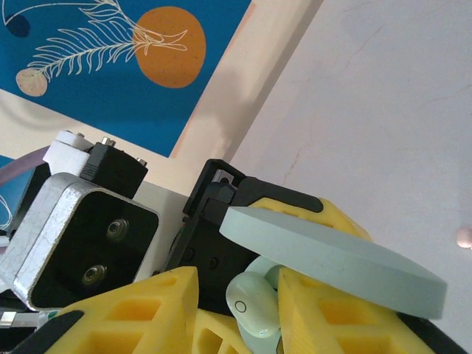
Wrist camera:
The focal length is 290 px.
To carry something from the lid over to the pink earbud at 464,237, which direction in the camera image does the arm travel, left or right?
Answer: Right
To slide the pink earbud at 464,237 toward the lid, which way should I push it, left or right, from the camera's view?
Answer: Left
If the camera's view of one object were obstructed by the other after lining them up, which would be doing the obstructing, the pink earbud at 464,237 or the lid?
Answer: The lid
If the gripper always grabs whichever remaining object is closest to the camera, would it grab the pink earbud at 464,237 later than the lid?
Answer: Yes
